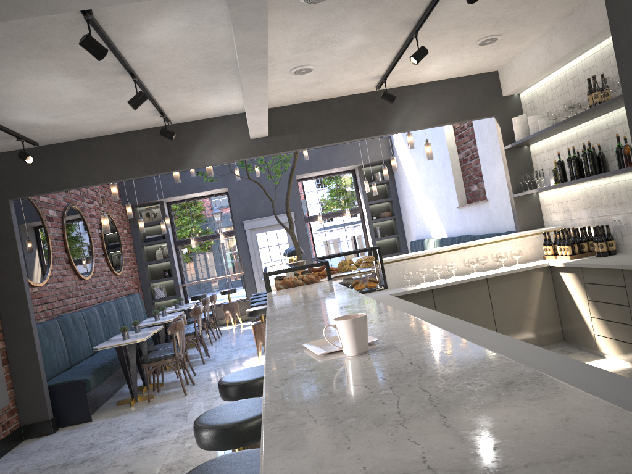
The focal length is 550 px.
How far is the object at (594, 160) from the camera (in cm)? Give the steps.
Edge pixels: (589, 140), (594, 175)
Real size ≈ 31.2 cm
Size in the image = sqrt((594 - 589)^2 + (175 - 140)^2) = 35 px
Distance from the camera = focal length * real size / size in the image = 550 * 31.2 / 35 = 490.3 cm
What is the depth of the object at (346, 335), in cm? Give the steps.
Edge pixels: (303, 345), (368, 336)
Real size ≈ 18.1 cm
Size in the image = sqrt((368 - 303)^2 + (345 - 336)^2) = 66 px
Distance from the camera = focal length * real size / size in the image = 550 * 18.1 / 66 = 150.8 cm
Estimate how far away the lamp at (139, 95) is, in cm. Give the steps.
Edge pixels: (133, 78), (147, 99)
Real size ≈ 19.3 cm
Size in the image = sqrt((147 - 133)^2 + (99 - 78)^2) = 25 px
Distance from the camera = focal length * real size / size in the image = 550 * 19.3 / 25 = 424.6 cm
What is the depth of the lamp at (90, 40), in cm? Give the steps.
Edge pixels: (85, 19), (106, 54)
Real size ≈ 23.4 cm
Size in the image = sqrt((106 - 85)^2 + (54 - 19)^2) = 41 px
Distance from the camera = focal length * real size / size in the image = 550 * 23.4 / 41 = 313.9 cm
